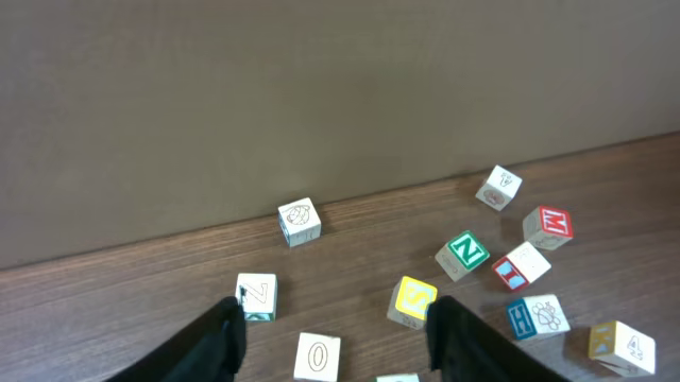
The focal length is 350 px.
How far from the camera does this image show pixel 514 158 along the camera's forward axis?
1.310 feet

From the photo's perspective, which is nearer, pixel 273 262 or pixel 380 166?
pixel 273 262

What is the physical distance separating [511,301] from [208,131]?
0.296 metres

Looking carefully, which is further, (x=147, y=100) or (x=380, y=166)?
(x=380, y=166)

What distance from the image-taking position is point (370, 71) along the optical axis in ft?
0.760

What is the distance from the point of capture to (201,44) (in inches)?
7.12

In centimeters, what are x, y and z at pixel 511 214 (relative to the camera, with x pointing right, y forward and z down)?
(18.2, 36.4, 2.4)

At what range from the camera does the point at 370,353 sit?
10.92 inches

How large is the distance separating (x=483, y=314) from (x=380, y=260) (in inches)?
4.01

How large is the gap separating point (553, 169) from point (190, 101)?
15.74 inches

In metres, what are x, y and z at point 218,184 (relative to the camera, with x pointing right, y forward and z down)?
(-0.100, 0.281, -0.007)

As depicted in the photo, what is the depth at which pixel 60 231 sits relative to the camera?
0.270m

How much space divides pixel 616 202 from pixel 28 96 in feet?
1.733

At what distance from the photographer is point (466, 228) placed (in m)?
0.350

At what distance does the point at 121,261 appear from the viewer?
29.7 cm

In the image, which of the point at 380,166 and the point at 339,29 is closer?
the point at 339,29

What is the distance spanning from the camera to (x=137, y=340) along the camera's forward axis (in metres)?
0.265
